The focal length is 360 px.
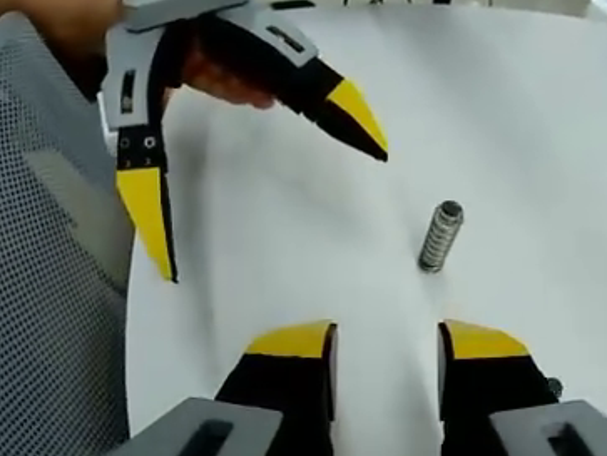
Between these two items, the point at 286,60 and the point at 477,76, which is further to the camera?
the point at 477,76

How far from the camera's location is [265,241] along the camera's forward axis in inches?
9.19

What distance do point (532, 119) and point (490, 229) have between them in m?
0.154

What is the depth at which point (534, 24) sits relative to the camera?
414mm

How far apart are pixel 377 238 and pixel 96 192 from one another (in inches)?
8.94

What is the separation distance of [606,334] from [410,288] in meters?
0.139

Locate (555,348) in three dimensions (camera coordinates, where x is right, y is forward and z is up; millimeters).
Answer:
(145, 166, -80)

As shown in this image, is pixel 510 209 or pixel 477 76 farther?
pixel 477 76

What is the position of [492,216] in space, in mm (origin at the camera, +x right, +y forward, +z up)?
(132, 226, 5)

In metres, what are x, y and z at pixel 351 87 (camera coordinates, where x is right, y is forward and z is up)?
(0.025, 0.180, 0.076)

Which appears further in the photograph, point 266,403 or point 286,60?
point 286,60

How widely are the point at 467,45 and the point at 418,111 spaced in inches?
6.71

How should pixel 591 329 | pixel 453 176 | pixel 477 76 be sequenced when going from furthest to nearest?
pixel 477 76, pixel 453 176, pixel 591 329

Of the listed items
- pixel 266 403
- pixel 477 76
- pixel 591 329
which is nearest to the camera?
pixel 266 403

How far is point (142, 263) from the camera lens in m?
0.233

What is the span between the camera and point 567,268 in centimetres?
19.3

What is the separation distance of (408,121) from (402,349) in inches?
7.80

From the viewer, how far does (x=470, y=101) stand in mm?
302

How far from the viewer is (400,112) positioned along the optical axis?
0.973ft

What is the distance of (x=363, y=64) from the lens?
0.348m

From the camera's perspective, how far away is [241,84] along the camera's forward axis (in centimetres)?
20.8

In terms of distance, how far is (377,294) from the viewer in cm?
20.5

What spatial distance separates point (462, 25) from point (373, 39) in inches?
5.87
